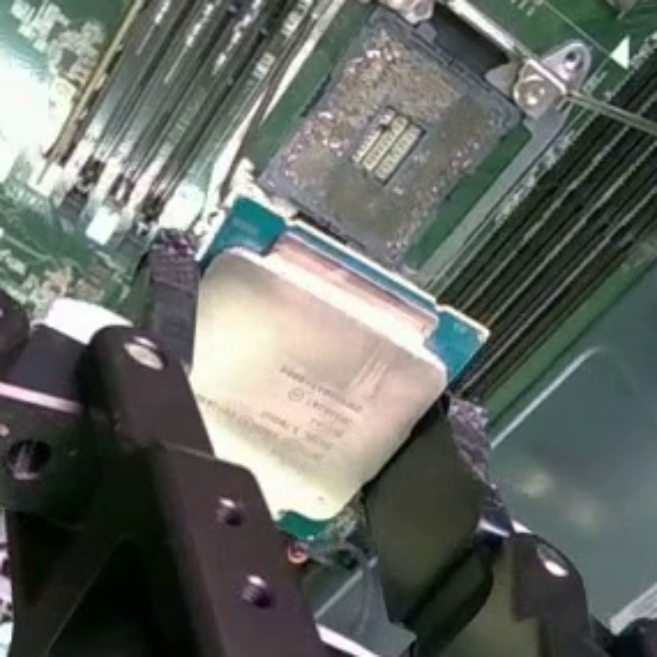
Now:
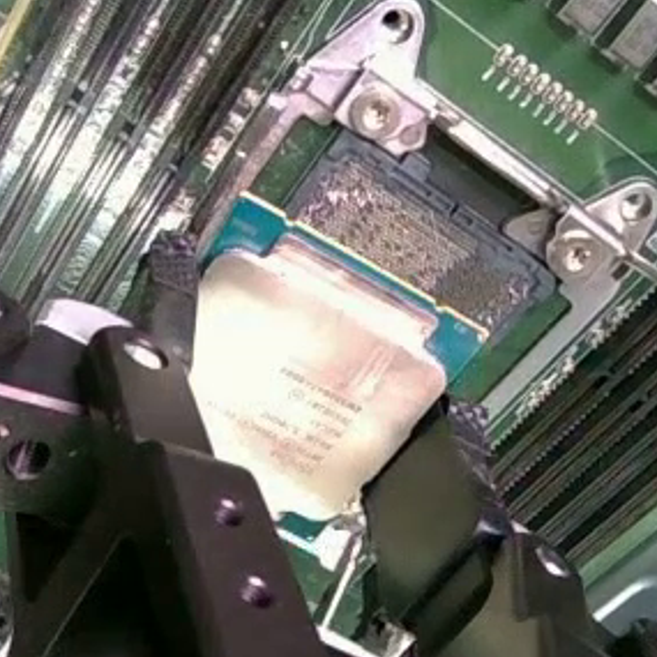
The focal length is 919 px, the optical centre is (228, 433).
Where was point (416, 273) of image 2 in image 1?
[425, 112]
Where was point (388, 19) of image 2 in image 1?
out of view
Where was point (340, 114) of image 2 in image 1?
out of view
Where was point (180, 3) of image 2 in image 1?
out of view
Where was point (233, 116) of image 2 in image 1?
out of view
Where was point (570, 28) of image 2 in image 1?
out of view
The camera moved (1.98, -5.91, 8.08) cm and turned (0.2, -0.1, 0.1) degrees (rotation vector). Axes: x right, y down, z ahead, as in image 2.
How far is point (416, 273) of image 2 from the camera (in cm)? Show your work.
Match in image 1: (425, 112)
Lens distortion: small
Without the rotation = (425, 112) rotated by (-0.2, 0.1, -0.1) degrees = (426, 115)
Parallax in y = 115 − 273 = -158 px
Pixels from centre = 115 − 433 = -318 px
Depth = (focal length × move down − pixels from centre × move ahead) ÷ parallax = (919 × (-5.91) − (-318) × 8.08) ÷ (-158) = (-5431.29 − (-2569.44)) ÷ (-158) = -2861.85 ÷ (-158) = 18.1 cm
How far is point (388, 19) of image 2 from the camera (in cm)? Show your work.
Match in image 1: out of view, so can't triangulate
Depth by eye ≈ 15.3 cm
